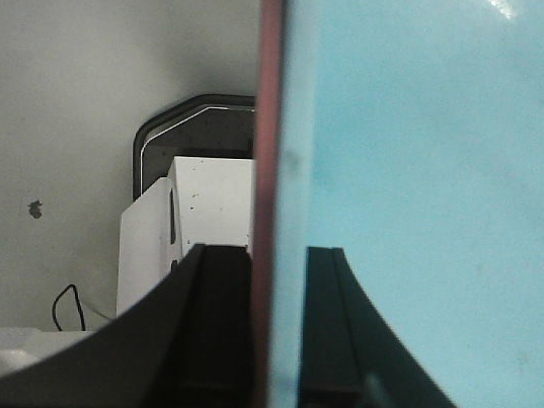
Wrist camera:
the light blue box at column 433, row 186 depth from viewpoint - 0.178 meters.
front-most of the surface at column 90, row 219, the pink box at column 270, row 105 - The pink box at column 270, row 105.
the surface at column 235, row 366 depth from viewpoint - 0.082 meters.
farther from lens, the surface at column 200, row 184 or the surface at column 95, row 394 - The surface at column 200, row 184.
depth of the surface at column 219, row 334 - 0.088 meters.
